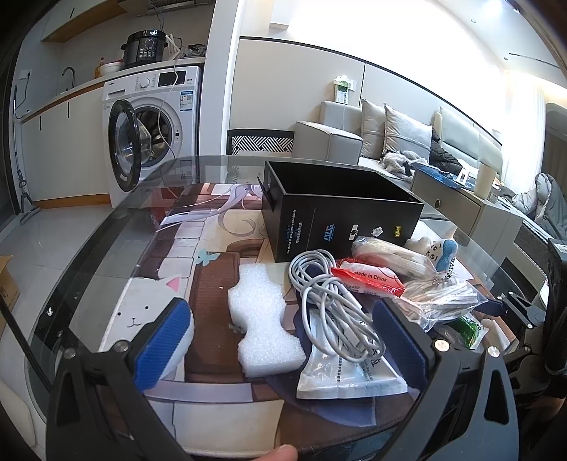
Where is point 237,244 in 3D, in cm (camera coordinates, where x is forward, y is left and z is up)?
(24.2, 5.1, -1.0)

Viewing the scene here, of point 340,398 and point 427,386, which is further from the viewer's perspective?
point 340,398

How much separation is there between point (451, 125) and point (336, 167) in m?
2.317

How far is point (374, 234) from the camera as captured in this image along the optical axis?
23.2 cm

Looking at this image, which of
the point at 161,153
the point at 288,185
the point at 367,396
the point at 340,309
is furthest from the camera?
the point at 161,153

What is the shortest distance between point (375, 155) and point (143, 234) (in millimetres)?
1609

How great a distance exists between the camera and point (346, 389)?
0.339 ft

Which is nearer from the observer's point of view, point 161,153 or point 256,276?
point 256,276

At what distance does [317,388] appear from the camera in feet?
0.352

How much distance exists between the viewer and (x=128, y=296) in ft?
0.508

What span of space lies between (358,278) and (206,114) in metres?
1.175

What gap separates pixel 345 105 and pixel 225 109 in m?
0.924

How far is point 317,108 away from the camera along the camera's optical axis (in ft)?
4.985

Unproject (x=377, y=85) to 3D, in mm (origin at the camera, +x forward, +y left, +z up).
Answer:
(1432, -833, 1310)

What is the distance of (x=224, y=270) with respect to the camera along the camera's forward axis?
20.4 cm

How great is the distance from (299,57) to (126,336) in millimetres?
1878

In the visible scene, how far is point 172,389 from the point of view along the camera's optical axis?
0.328 feet

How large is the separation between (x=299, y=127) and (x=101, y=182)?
1.488 m

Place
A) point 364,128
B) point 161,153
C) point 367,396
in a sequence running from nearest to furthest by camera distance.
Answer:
point 367,396 → point 161,153 → point 364,128

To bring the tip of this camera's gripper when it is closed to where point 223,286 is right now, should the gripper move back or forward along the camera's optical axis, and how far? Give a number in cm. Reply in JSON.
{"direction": "forward", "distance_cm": 5.6}

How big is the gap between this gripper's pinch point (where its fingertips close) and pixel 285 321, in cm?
4.6

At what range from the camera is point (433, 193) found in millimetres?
773

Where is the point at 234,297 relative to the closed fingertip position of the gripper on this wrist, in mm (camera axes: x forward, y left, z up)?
(20, 34, -10)

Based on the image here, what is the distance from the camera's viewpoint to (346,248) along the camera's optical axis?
236 mm

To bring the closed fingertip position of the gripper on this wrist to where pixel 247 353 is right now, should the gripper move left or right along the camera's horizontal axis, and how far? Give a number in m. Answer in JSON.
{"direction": "left", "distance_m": 0.020}

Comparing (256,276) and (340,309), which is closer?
(340,309)

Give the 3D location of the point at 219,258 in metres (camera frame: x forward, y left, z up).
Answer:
(0.218, 0.065, -0.024)
